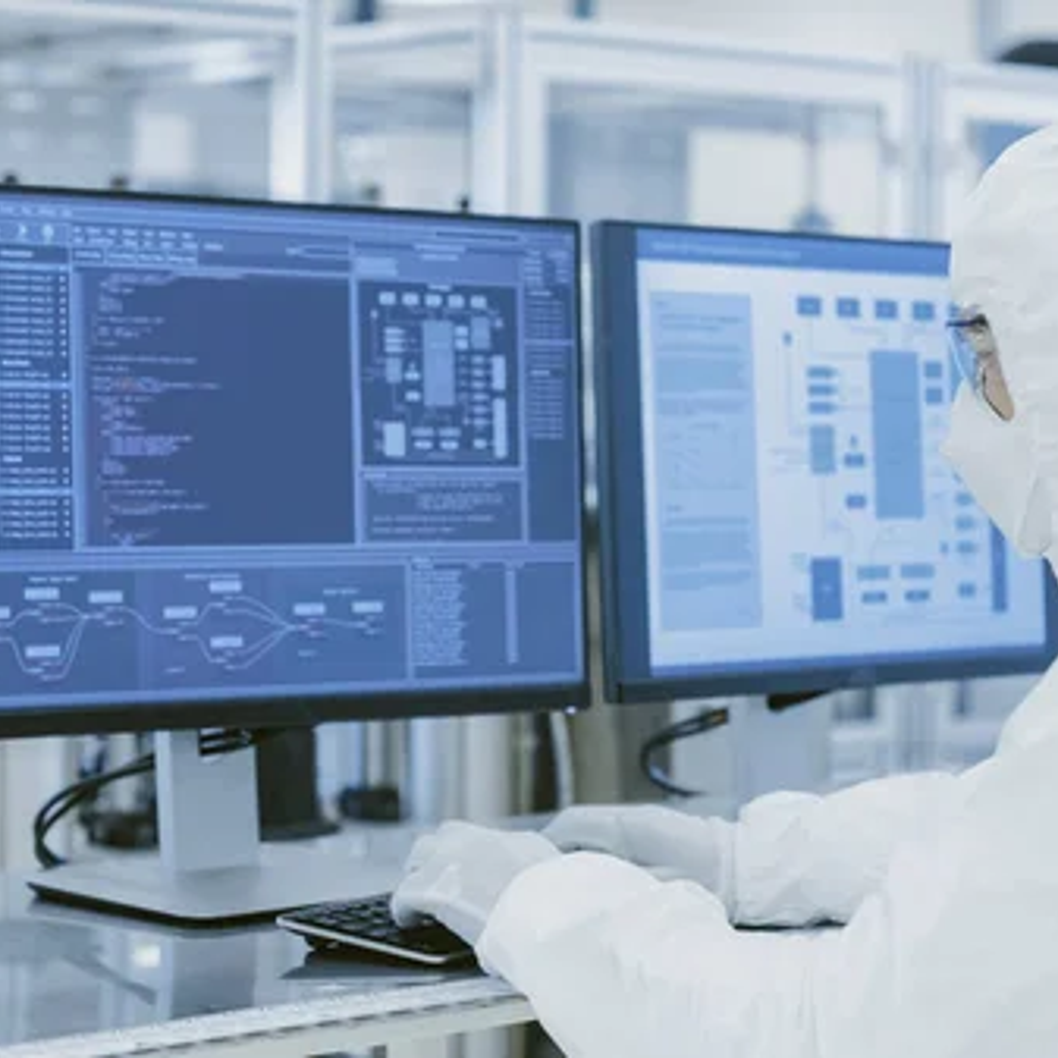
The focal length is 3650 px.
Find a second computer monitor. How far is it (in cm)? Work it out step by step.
Pixel: (792, 475)
Edges: (673, 230), (893, 676)
Apparent size = √((893 − 673)² + (676 − 230)²) = 497 px
Physical size ≈ 42.7 cm
Distance from the camera = focal length × physical size / apparent size = 3650 × 42.7 / 497 = 313.6 cm
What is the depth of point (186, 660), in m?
2.781
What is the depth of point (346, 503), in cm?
286.8
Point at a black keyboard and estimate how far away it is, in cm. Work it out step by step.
Pixel: (375, 933)
Edges: (277, 918), (469, 952)
Apparent size = √((469 − 277)² + (952 − 918)²) = 195 px
Physical size ≈ 14.1 cm
Distance from the camera = focal length × physical size / apparent size = 3650 × 14.1 / 195 = 263.9 cm
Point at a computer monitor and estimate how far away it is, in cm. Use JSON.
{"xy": [246, 466], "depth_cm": 281.6}
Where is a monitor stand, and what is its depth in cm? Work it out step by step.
Pixel: (211, 855)
Edges: (36, 877), (397, 868)
Apparent size = √((397 − 36)² + (877 − 868)²) = 361 px
Physical size ≈ 28.3 cm
Distance from the camera = focal length × physical size / apparent size = 3650 × 28.3 / 361 = 286.1 cm
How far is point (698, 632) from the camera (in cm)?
306.5
